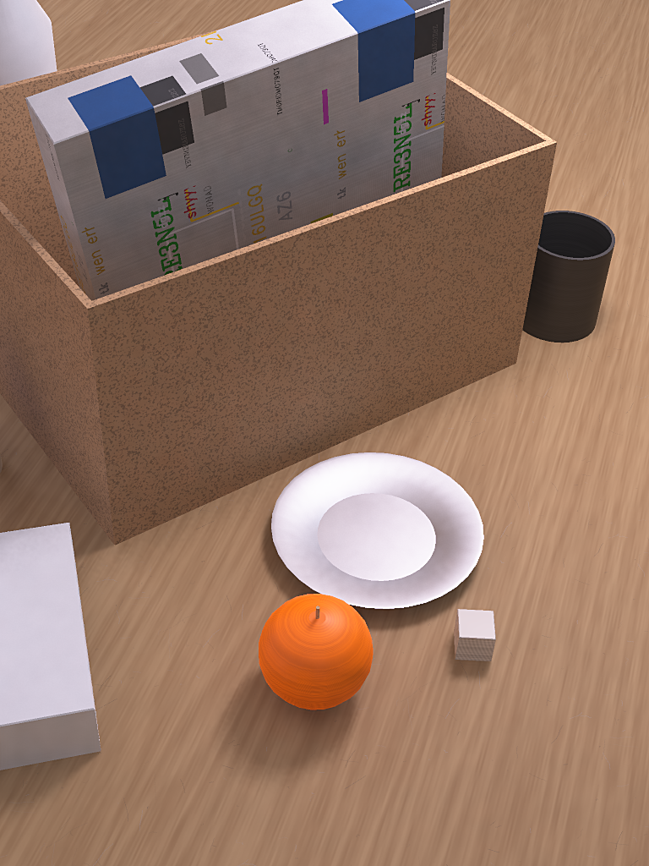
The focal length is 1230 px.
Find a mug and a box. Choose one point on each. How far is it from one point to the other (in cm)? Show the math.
Mug: pixel (568, 279), depth ≈ 107.5 cm
Box: pixel (243, 134), depth ≈ 83.9 cm
Difference across the image ≈ 27.6 cm
Depth difference = 107.5 - 83.9 = 23.6 cm
Distance = √(difference across the image² + depth difference²) = √(27.6² + 23.6²) = 36.3 cm
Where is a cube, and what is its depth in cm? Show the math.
Pixel: (474, 635)
Opposite edges: (473, 659), (476, 609)
Span in the image = √((476 - 473)² + (659 - 609)²) = 50 px
Actual span ≈ 3.4 cm
Distance from the camera = focal length · actual span / span in the image = 1230 · 3.4 / 50 = 83.6 cm
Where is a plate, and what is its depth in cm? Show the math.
Pixel: (377, 530)
Opposite edges: (271, 530), (482, 530)
Span in the image = 482 - 271 = 211 px
Actual span ≈ 15.9 cm
Distance from the camera = focal length · actual span / span in the image = 1230 · 15.9 / 211 = 92.7 cm
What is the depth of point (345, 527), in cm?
93.8
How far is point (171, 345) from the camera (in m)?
0.834
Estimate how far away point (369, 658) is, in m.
0.800
